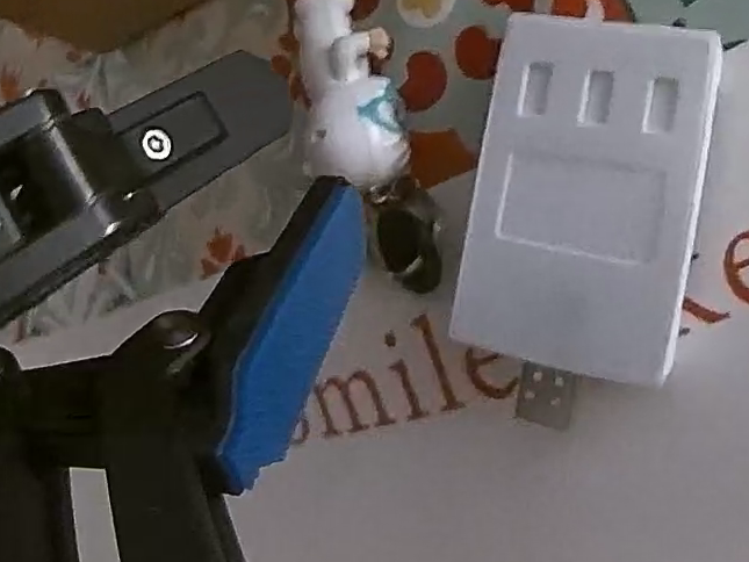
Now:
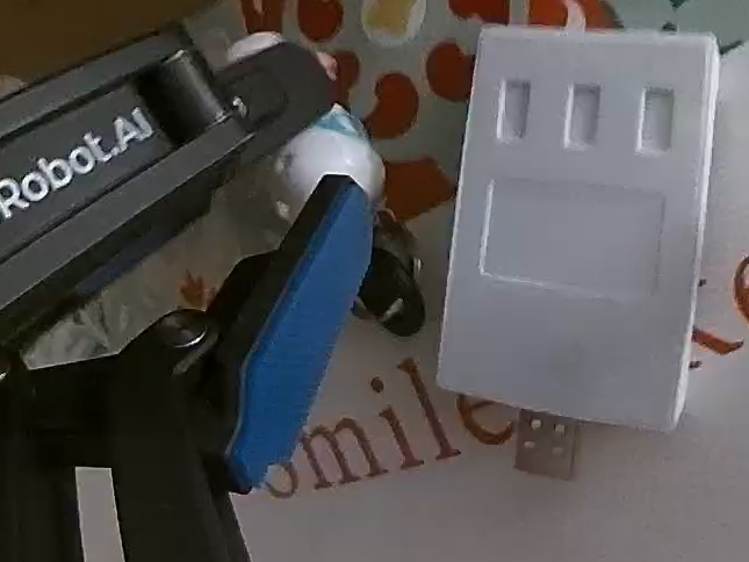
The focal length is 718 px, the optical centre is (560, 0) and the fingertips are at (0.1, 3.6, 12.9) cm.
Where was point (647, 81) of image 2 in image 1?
[655, 71]
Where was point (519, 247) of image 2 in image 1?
[532, 214]
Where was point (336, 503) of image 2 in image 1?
[344, 451]
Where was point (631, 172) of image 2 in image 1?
[637, 151]
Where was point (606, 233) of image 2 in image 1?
[611, 205]
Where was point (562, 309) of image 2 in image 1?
[568, 271]
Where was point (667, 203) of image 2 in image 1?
[667, 181]
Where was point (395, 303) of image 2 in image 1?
[414, 261]
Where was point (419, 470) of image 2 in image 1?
[425, 421]
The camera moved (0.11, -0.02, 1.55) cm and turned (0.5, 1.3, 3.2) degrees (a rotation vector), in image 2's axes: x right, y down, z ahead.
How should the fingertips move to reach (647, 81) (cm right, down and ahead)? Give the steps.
Match in image 1: (655, 71)
Lens distortion: small
Without the rotation = (655, 71) rotated by (-0.5, -1.3, -3.2) degrees = (643, 72)
Disparity in y = 72 − 81 = -9 px, too small to triangulate
Estimated depth ≈ 13.0 cm
Right of the camera = (x − centre x) × depth ÷ focal length = (647 − 560) × 13.0 ÷ 718 = 1.6 cm
Down from the camera = (y − centre y) × depth ÷ focal length = (81 − 0) × 13.0 ÷ 718 = 1.5 cm
From the fingertips = (right, down, depth) − fingertips = (1.6, 1.5, 13.0) − (0.1, 3.6, 12.9) = (1.5, -2.1, 0.1) cm
Is that point where the fingertips would close? no
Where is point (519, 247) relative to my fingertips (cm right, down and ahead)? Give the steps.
Match in image 1: (532, 214)
Lens distortion: too large to triangulate
Estimated depth ≈ 12.8 cm
Right of the camera ≈ -0.8 cm
Down from the camera ≈ 4.6 cm
From the fingertips = (right, down, depth) − fingertips = (-0.8, 4.6, 12.8) − (0.1, 3.6, 12.9) = (-0.9, 1.0, -0.1) cm
Is that point where the fingertips would close? yes
